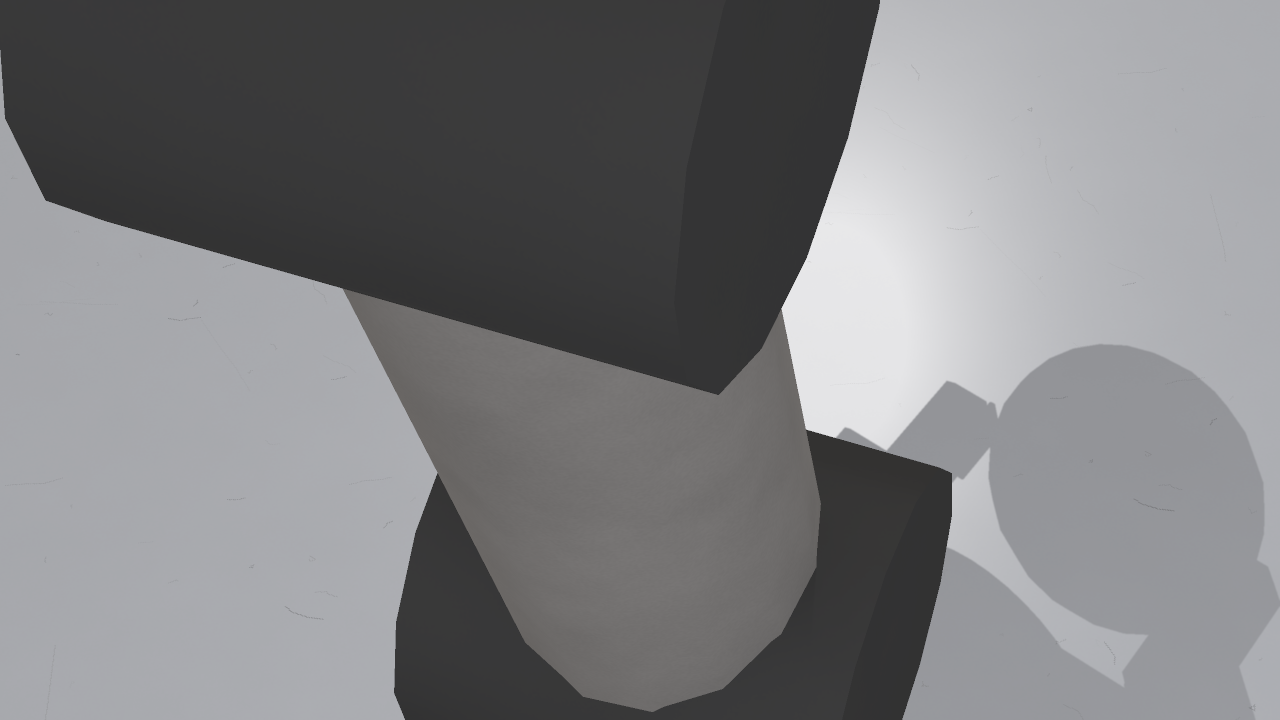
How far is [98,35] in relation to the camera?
15.01 inches

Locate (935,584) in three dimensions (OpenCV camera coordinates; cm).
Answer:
(6.9, 5.2, 66.4)

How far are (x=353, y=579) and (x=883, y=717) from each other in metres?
0.25

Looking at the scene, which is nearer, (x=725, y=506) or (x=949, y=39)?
(x=725, y=506)

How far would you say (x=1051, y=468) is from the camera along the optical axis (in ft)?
2.88

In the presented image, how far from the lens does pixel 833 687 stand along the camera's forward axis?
0.59 m

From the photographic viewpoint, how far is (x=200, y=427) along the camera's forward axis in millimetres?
893

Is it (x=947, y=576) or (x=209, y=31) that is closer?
(x=209, y=31)

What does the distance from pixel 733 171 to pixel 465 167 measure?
3.7cm

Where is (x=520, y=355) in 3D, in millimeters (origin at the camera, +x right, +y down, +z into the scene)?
(-18, -1, 440)

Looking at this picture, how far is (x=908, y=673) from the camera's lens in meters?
0.66

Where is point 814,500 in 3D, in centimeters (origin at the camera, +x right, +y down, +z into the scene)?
(3.6, 2.9, 58.9)

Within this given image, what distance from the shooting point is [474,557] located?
60.8 centimetres

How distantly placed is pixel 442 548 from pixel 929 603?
12.3cm

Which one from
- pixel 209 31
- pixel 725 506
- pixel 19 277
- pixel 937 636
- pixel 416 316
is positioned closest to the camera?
pixel 209 31

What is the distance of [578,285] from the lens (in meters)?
0.38

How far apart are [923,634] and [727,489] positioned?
0.546 feet

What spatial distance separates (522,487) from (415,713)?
154 millimetres

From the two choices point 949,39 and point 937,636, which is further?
point 949,39

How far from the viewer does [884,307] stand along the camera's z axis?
3.037 ft

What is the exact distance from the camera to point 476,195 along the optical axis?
37.2 centimetres

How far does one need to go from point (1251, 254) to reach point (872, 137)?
5.31 inches

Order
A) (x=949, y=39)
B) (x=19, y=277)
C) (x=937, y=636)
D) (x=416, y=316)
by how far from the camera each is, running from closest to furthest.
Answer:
(x=416, y=316)
(x=937, y=636)
(x=19, y=277)
(x=949, y=39)
